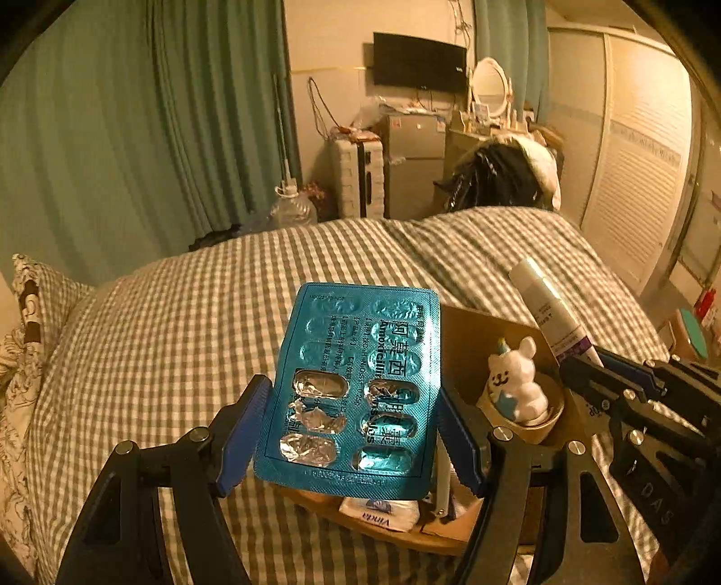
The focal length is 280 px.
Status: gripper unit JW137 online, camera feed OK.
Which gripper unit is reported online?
Unit JW137

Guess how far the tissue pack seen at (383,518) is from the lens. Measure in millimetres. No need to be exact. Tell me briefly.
Its depth is about 136 millimeters.

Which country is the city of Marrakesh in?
Marrakesh is in Morocco.

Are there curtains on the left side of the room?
Yes, long green curtains hang on the left.

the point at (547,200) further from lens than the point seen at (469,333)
yes

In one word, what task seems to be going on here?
Sorting

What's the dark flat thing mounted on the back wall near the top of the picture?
It's a black flat screen, like a TV or monitor.

